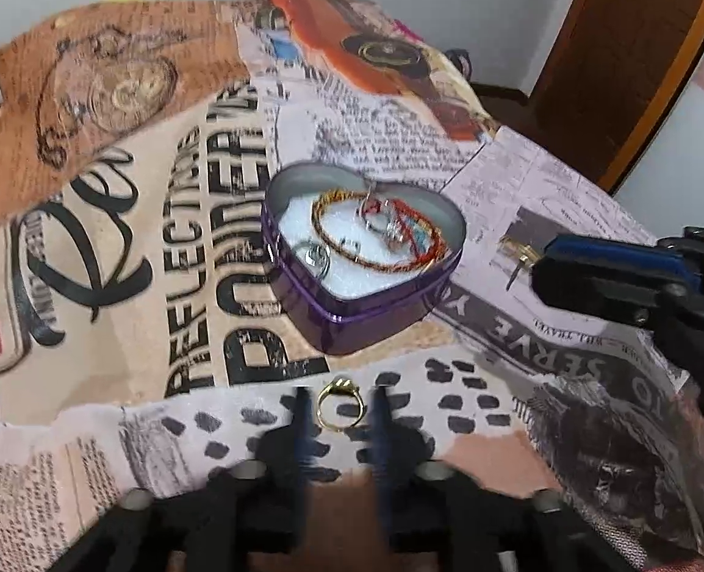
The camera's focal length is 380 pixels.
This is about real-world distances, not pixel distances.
[INFO] d(point (67,500), point (186,310)): 10 cm
[INFO] lens-to-point (621,305) distance: 9 cm
[INFO] point-to-point distance point (245,249)–point (547,88): 221 cm
[INFO] viewer distance to point (67,500): 9 cm
[INFO] distance camera to point (158,200): 21 cm
[INFO] which nearer point (186,310) vs point (140,135): point (186,310)
